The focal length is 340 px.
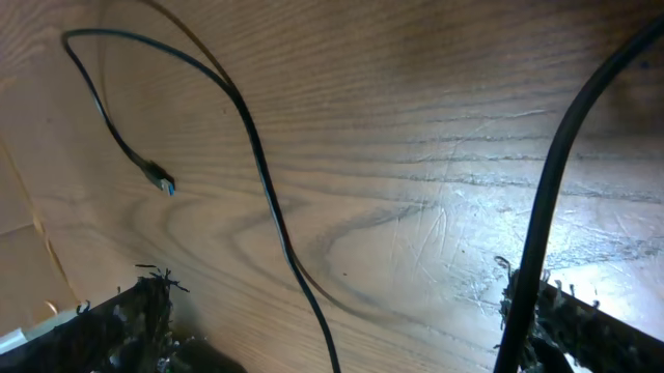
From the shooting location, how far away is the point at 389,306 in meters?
0.199

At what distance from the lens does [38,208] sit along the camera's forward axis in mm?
693

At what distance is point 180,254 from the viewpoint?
351 millimetres

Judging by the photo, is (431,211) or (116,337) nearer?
(116,337)

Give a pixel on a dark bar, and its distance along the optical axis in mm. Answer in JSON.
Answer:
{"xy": [556, 177], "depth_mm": 126}

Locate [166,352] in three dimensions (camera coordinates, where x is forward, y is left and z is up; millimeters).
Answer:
(423, 206, -213)

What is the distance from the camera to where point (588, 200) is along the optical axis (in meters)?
0.122

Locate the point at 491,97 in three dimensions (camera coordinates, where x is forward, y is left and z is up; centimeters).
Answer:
(13.0, -6.3, 3.4)

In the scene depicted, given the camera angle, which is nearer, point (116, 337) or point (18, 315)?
point (116, 337)

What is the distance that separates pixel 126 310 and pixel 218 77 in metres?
0.179

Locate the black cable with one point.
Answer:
[268, 196]

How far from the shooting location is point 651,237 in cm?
11.6

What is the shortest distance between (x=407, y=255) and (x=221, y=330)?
26.0 cm

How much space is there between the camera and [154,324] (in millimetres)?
84

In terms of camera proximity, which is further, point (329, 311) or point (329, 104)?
point (329, 311)

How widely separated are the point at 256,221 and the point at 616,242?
203mm

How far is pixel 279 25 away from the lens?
17.7cm

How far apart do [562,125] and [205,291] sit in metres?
0.334

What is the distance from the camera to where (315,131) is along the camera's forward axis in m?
0.187
